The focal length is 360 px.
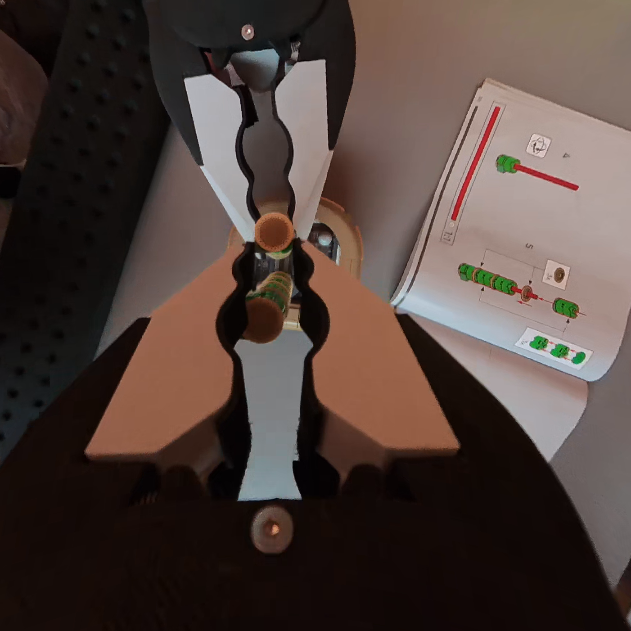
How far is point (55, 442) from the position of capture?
6.3 cm

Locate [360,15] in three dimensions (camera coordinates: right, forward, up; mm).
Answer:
(34, 268, 240)

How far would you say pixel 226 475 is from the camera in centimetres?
33.2

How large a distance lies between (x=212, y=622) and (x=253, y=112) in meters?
0.206

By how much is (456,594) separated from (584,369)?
333mm

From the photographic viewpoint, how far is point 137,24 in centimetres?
24.0

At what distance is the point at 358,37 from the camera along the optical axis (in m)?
0.271

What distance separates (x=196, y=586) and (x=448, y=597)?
3.1cm

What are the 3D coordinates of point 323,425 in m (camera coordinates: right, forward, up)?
(0.001, 0.073, -0.020)

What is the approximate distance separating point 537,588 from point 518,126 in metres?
0.330

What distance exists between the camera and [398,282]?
12.31 inches

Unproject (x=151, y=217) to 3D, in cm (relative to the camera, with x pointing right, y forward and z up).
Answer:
(-14.3, 29.0, 8.6)

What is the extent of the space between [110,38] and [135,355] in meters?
0.299

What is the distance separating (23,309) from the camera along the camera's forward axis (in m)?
0.279

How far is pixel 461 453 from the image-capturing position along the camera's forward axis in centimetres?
7.0

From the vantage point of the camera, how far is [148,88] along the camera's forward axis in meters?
0.250

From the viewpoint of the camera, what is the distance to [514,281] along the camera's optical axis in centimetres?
30.5
